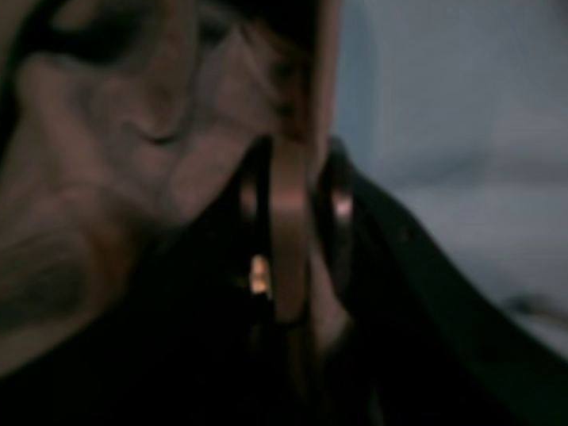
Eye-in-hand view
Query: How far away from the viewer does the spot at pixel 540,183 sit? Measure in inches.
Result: 4.6
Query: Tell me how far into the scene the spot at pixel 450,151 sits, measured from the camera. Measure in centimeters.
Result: 12.0
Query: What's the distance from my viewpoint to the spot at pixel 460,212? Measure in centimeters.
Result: 12.5
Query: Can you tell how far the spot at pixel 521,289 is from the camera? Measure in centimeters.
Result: 12.6
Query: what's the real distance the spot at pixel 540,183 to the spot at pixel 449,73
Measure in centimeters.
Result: 4.0
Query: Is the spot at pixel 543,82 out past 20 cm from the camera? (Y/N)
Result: N
